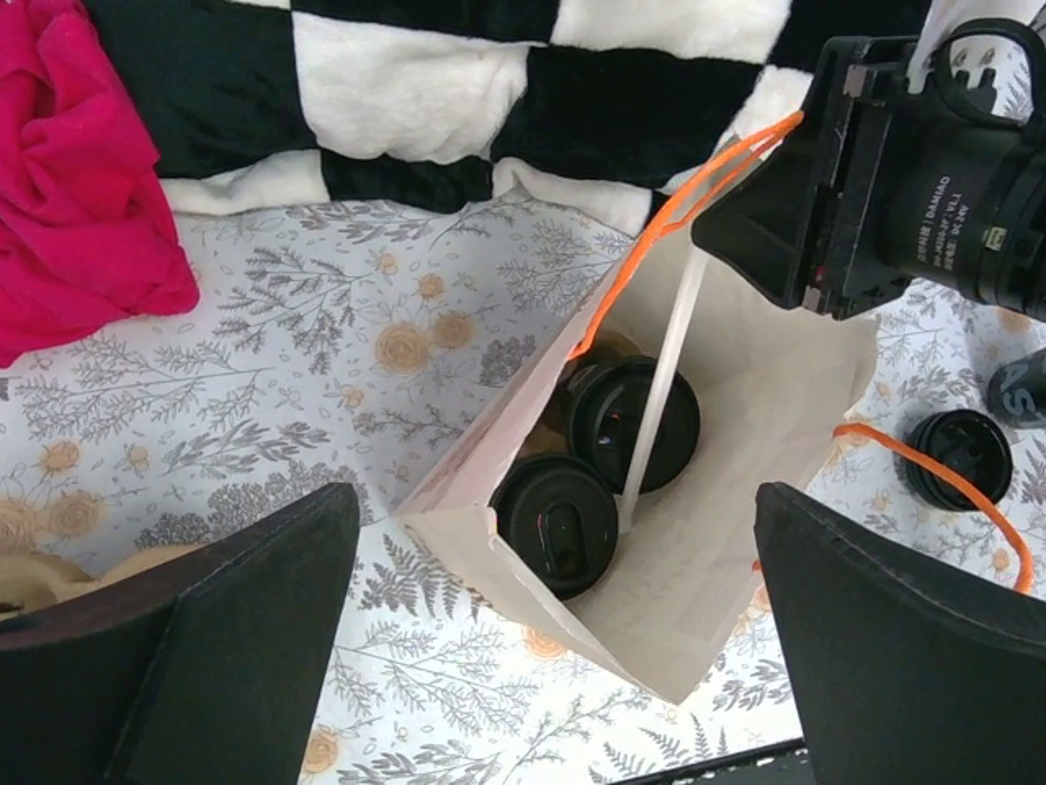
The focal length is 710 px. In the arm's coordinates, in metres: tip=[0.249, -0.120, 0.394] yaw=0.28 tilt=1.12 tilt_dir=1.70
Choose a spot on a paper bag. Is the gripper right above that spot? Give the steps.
Paper bag: pixel (777, 367)
Where the gripper would land: (466, 521)
Gap right in the picture: about 0.190 m
Gap up in the picture: about 0.095 m
Picture right, in the arm's axes = (cos(yaw), sin(yaw)) = (cos(0.28), sin(0.28)) = (0.961, 0.276)
Picture up, in the arm's axes = (-sin(yaw), cos(yaw)) = (-0.276, 0.961)
Move = gap right * picture right + gap up * picture up = 0.190 * (0.961, 0.276) + 0.095 * (-0.276, 0.961) = (0.156, 0.144) m
Target = tip + move = (0.249, -0.120) + (0.156, 0.144) = (0.405, 0.024) m
Length of the move = sqrt(0.156^2 + 0.144^2) = 0.212 m
Lined up (within 0.02 m)? 0.212 >= 0.02, so no
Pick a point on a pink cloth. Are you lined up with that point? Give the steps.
Pink cloth: pixel (25, 233)
Where the gripper would land: (466, 521)
Gap right in the picture: about -0.236 m
Gap up in the picture: about 0.171 m
Picture right, in the arm's axes = (cos(yaw), sin(yaw)) = (cos(0.28), sin(0.28)) = (0.961, 0.276)
Picture up, in the arm's axes = (-sin(yaw), cos(yaw)) = (-0.276, 0.961)
Move = gap right * picture right + gap up * picture up = -0.236 * (0.961, 0.276) + 0.171 * (-0.276, 0.961) = (-0.274, 0.099) m
Target = tip + move = (0.249, -0.120) + (-0.274, 0.099) = (-0.025, -0.021) m
Length of the move = sqrt((-0.274)^2 + 0.099^2) = 0.291 m
Lined up (within 0.02 m)? 0.291 >= 0.02, so no
